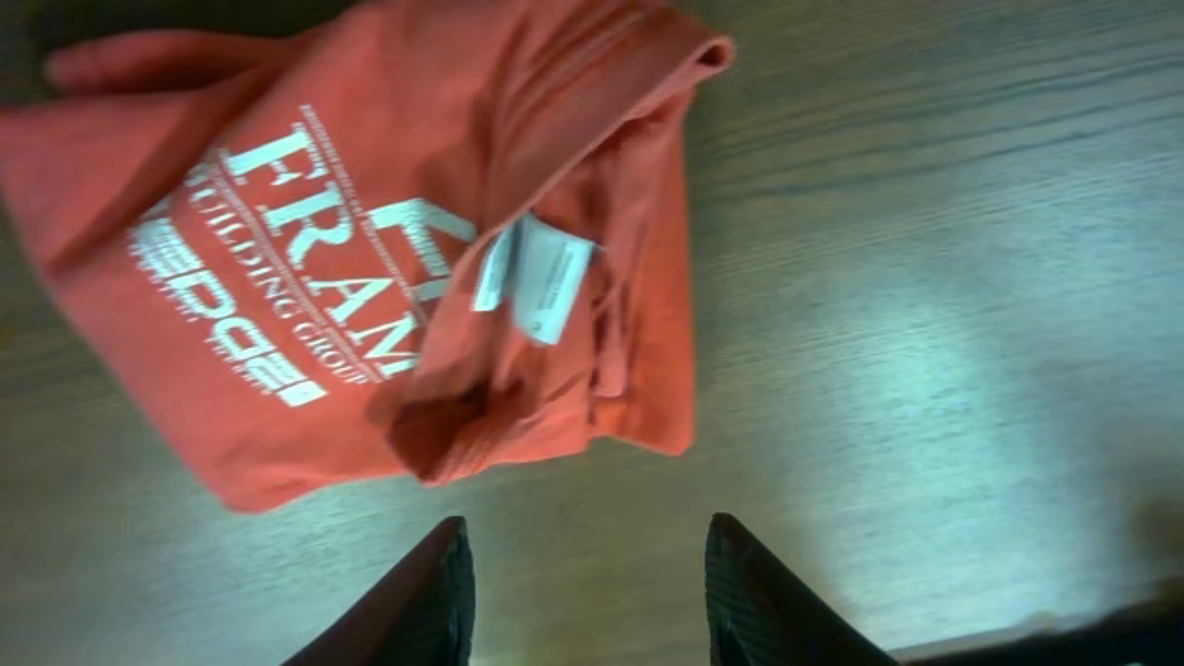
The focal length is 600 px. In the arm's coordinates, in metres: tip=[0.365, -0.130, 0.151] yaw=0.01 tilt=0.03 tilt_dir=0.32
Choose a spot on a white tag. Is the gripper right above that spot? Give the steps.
White tag: pixel (552, 252)
Where the gripper would land: (583, 289)
Error right in the image ≈ -0.010 m
Error up in the image ≈ 0.017 m
Image right, in the arm's axes = (cos(yaw), sin(yaw)) = (cos(0.01), sin(0.01)) = (1.000, 0.010)
Image up, in the arm's axes = (-sin(yaw), cos(yaw)) = (-0.010, 1.000)
Move = error right * image right + error up * image up = -0.010 * (1.000, 0.010) + 0.017 * (-0.010, 1.000) = (-0.010, 0.017) m
New position = tip + move = (0.365, -0.130) + (-0.010, 0.017) = (0.355, -0.113) m
Length of the move = sqrt((-0.010)^2 + 0.017^2) = 0.01972 m
Lined up (within 0.02 m)? 0.01972 < 0.02, so yes
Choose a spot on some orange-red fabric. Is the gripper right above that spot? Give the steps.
Orange-red fabric: pixel (269, 187)
Where the gripper would land: (583, 289)
Error right in the image ≈ -0.091 m
Error up in the image ≈ 0.035 m
Image right, in the arm's axes = (cos(yaw), sin(yaw)) = (cos(0.01), sin(0.01)) = (1.000, 0.010)
Image up, in the arm's axes = (-sin(yaw), cos(yaw)) = (-0.010, 1.000)
Move = error right * image right + error up * image up = -0.091 * (1.000, 0.010) + 0.035 * (-0.010, 1.000) = (-0.091, 0.034) m
New position = tip + move = (0.365, -0.130) + (-0.091, 0.034) = (0.274, -0.096) m
Length of the move = sqrt((-0.091)^2 + 0.034^2) = 0.097 m
Lined up (within 0.02 m)? 0.097 >= 0.02, so no
